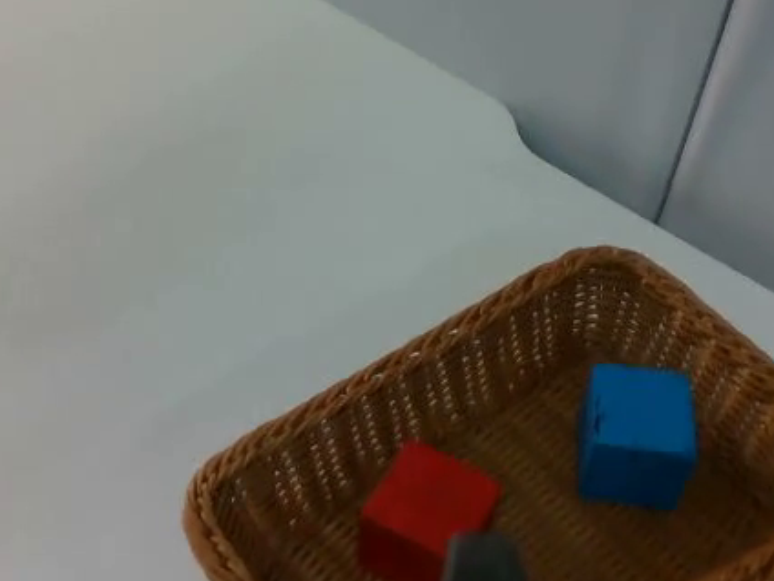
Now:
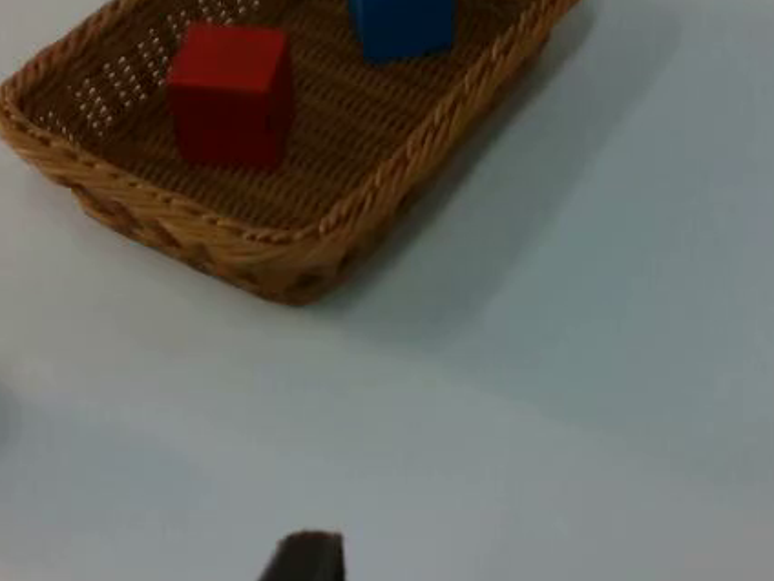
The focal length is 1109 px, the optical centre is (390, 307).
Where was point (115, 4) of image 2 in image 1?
[343, 388]
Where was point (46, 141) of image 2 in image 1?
[225, 561]
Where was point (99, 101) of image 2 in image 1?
[295, 480]
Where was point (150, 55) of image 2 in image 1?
[360, 437]
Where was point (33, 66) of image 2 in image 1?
[242, 449]
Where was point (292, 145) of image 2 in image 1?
out of view
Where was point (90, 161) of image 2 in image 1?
out of view
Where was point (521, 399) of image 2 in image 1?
out of view
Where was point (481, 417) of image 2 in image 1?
out of view
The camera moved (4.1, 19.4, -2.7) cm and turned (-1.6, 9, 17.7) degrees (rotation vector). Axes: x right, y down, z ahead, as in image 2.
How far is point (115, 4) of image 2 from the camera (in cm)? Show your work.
Same point in image 1: (343, 388)
Lens distortion: small
With the camera's turn undone = (343, 388) rotated by (1.6, -9, -17.7) degrees = (192, 396)
Disparity in y = 396 - 4 = 392 px
Pixels from centre = 396 - 307 = 89 px
Depth = (focal length · move down - pixels from centre · move ahead) / disparity = (1109 · 19.4 - 89 · (-2.7)) / 392 = (21514.6 - (-240.3)) / 392 = 21754.9 / 392 = 55.5 cm
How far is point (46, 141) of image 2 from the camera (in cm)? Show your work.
Same point in image 1: (225, 561)
Lens distortion: small
With the camera's turn undone = (225, 561) rotated by (1.6, -9, -17.7) degrees = (130, 602)
Disparity in y = 602 - 141 = 461 px
Pixels from centre = 602 - 307 = 295 px
Depth = (focal length · move down - pixels from centre · move ahead) / disparity = (1109 · 19.4 - 295 · (-2.7)) / 461 = (21514.6 - (-796.5)) / 461 = 22311.1 / 461 = 48.4 cm
